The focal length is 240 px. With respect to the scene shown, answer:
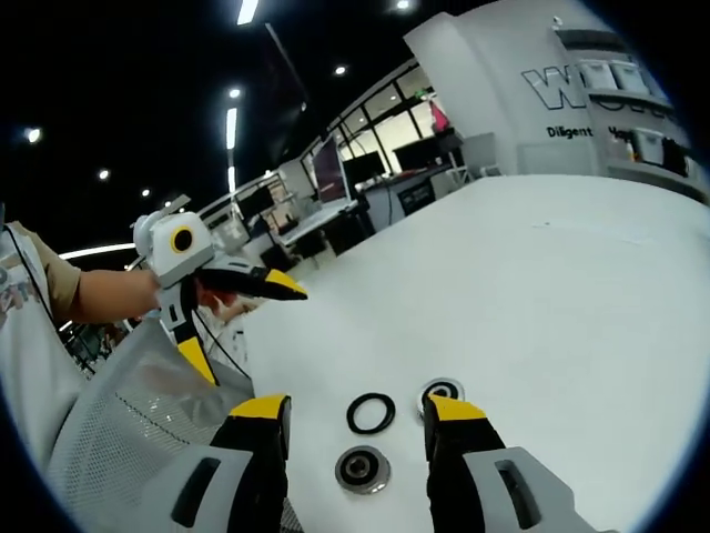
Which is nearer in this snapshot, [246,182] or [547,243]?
[547,243]

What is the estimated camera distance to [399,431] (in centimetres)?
17.3

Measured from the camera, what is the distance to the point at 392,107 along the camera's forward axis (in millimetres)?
2816

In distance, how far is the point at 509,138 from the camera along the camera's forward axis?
1445mm

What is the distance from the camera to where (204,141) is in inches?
93.82

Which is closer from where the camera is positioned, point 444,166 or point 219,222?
point 444,166

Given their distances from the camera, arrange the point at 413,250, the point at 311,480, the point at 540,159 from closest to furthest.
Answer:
the point at 311,480, the point at 413,250, the point at 540,159

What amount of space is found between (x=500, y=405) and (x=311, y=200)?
14.124 feet

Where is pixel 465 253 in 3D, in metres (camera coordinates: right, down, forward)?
(0.197, -0.051, 0.397)

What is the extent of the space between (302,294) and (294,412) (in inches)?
5.41

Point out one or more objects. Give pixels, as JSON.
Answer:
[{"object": "ring", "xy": [372, 412]}]

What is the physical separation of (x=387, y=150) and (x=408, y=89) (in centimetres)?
115.6

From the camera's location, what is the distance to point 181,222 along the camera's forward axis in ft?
0.602

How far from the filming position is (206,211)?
395.1 centimetres

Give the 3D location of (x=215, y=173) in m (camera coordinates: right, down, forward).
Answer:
(-2.623, -1.993, 3.435)

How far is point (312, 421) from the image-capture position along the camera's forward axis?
0.702 ft

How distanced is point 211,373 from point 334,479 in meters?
0.136

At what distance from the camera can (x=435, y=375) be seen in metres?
0.211
